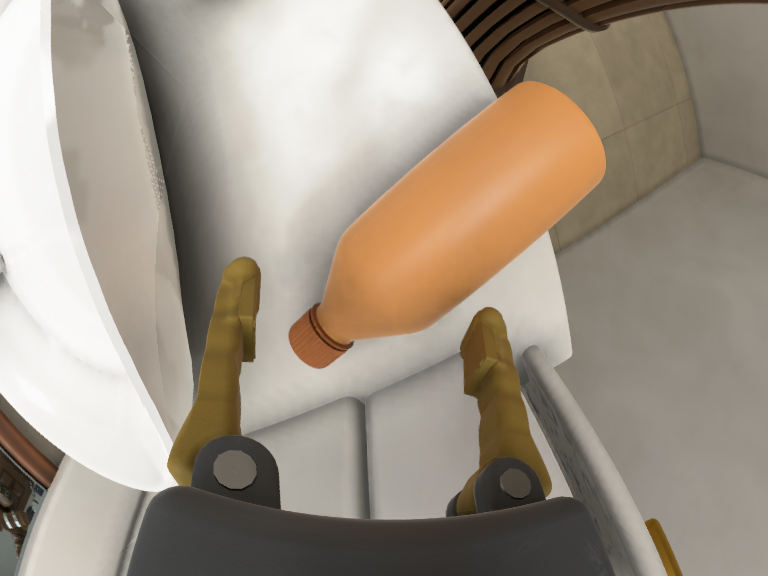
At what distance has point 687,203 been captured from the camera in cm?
83.1

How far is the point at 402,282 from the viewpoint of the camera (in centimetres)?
13.1

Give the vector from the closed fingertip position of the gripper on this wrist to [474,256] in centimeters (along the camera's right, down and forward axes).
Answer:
(4.8, -2.4, -0.9)

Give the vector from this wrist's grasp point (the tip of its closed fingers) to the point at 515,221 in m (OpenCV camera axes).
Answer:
(0.066, -0.039, -0.016)

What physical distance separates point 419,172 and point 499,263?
59 millimetres

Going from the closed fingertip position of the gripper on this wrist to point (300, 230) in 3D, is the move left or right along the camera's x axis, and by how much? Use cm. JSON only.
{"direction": "left", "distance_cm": 4.9}

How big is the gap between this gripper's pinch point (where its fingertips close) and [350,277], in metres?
0.017

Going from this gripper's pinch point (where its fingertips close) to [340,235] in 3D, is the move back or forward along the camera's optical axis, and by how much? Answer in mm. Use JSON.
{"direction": "forward", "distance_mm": 57}

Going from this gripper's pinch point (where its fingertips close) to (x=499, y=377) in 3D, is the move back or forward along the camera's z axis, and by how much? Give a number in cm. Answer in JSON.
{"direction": "back", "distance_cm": 3.7}

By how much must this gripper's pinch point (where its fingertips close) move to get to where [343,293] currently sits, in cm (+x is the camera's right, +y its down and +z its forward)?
(-1.3, -0.7, 1.1)

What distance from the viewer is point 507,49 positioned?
1.601ft

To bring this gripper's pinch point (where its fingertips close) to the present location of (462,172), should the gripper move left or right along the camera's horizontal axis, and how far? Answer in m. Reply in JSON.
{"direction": "right", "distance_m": 0.042}

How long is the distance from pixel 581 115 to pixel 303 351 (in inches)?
7.81

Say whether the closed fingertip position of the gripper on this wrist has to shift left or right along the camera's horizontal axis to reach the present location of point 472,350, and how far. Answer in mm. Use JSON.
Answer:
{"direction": "right", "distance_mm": 47}

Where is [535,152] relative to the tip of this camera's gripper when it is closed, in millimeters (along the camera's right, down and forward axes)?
(74, -69, -29)

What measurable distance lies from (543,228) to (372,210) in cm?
8.7

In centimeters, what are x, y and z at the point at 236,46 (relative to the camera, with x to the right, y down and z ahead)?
(-9.4, -15.3, 12.3)

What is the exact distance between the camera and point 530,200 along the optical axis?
0.375ft

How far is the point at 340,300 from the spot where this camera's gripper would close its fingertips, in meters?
0.021

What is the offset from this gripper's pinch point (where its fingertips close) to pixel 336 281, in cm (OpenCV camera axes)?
(-1.7, -1.3, 1.4)
